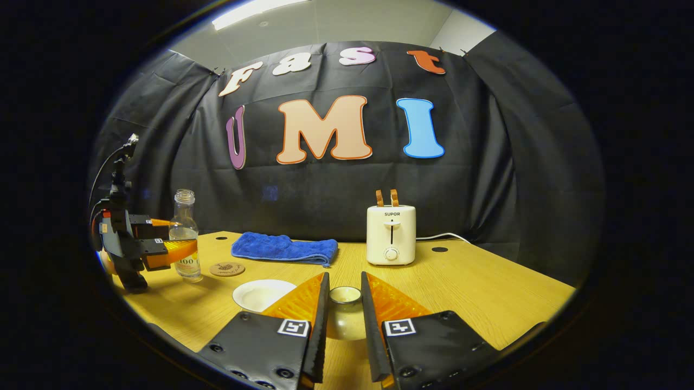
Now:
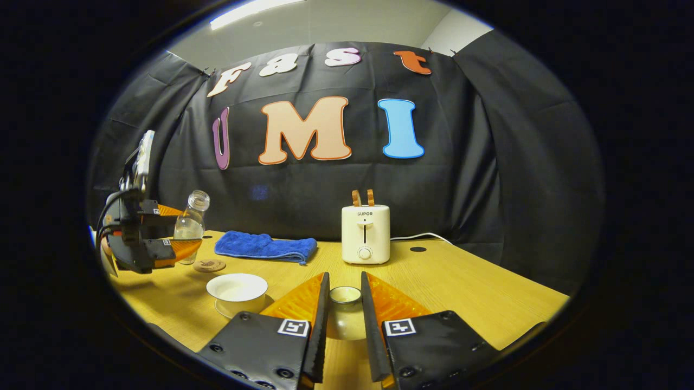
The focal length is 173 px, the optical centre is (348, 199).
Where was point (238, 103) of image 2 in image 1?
[253, 102]
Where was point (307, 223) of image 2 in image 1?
[328, 224]
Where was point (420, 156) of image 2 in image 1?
[440, 156]
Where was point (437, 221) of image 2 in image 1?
[458, 221]
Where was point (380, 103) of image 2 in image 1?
[399, 102]
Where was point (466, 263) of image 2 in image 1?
[488, 262]
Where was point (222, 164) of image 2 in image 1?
[237, 164]
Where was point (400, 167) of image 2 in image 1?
[421, 166]
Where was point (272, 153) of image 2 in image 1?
[291, 152]
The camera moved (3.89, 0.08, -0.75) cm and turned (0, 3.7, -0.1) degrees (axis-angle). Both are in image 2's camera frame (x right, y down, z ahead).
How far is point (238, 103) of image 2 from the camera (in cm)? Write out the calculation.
Match in image 1: (253, 102)
Lens distortion: too large to triangulate
Depth ≈ 63.5 cm
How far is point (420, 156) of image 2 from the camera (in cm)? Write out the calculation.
Match in image 1: (440, 156)
Lens distortion: too large to triangulate
Depth ≈ 61.4 cm
